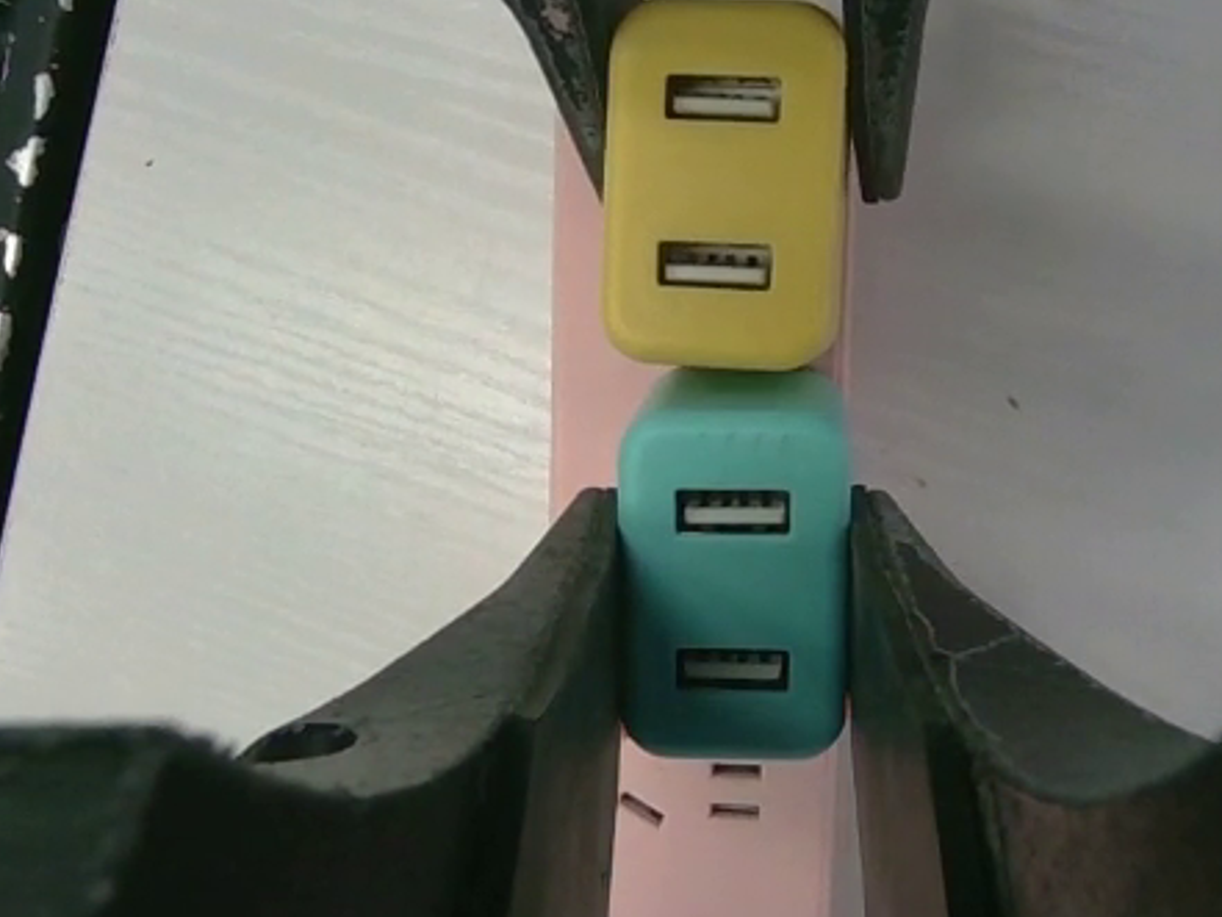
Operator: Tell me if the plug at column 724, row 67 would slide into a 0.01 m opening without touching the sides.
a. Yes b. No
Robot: b.
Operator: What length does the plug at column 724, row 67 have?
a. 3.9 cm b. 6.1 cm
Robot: a.
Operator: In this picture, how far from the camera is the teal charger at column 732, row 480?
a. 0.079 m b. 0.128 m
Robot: b.
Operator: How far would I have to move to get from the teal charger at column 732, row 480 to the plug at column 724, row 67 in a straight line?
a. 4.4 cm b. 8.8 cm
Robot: a.
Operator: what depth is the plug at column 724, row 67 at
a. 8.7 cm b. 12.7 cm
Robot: b.
